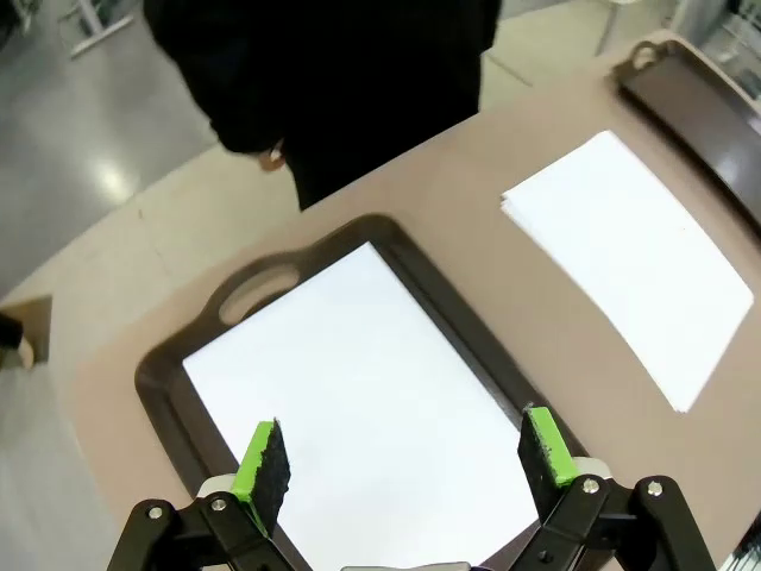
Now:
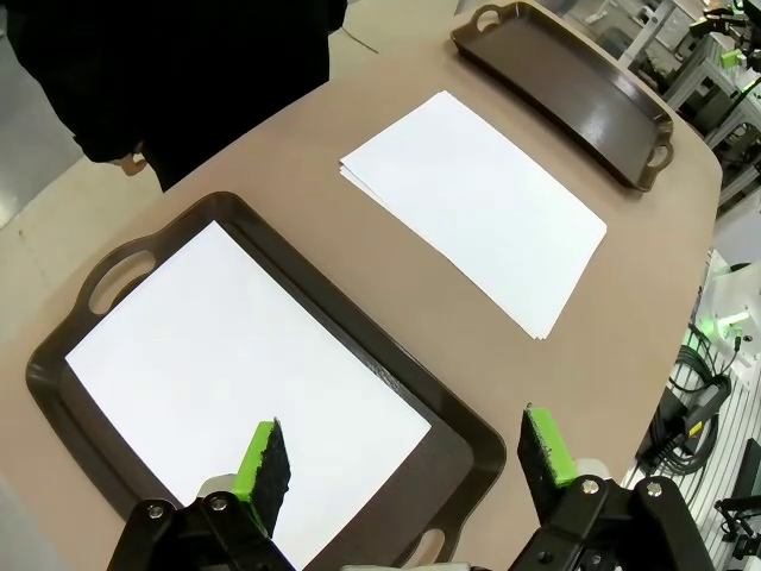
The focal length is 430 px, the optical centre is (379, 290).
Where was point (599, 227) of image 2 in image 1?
[746, 296]
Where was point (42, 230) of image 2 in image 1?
[164, 212]
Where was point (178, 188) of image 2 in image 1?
[331, 202]
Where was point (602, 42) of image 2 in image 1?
[740, 85]
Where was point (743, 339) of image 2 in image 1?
out of view
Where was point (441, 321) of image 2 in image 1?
[589, 381]
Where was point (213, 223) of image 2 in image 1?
[367, 244]
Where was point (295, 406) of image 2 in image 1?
[429, 452]
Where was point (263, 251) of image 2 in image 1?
[416, 282]
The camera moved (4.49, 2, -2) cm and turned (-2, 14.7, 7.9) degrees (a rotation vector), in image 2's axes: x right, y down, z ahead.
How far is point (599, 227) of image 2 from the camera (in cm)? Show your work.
Match in image 1: (746, 296)
Lens distortion: too large to triangulate
Depth ≈ 52.7 cm
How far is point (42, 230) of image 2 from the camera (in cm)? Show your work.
Match in image 1: (164, 212)
Lens distortion: too large to triangulate
Depth ≈ 122.9 cm
